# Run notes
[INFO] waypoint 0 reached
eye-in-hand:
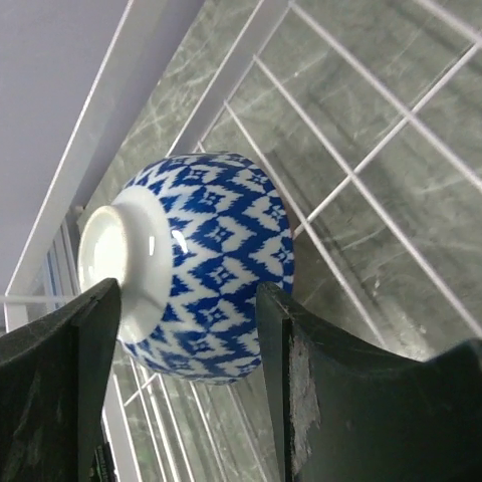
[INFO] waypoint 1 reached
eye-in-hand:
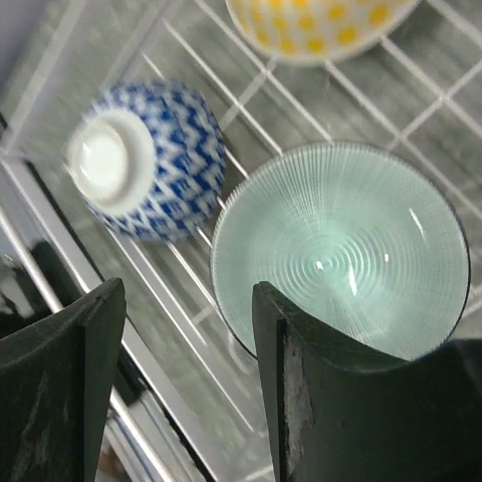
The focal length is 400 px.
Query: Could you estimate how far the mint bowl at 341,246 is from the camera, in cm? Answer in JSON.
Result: {"result_cm": 20.5}
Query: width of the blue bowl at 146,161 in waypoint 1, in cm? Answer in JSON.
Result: {"result_cm": 10.2}
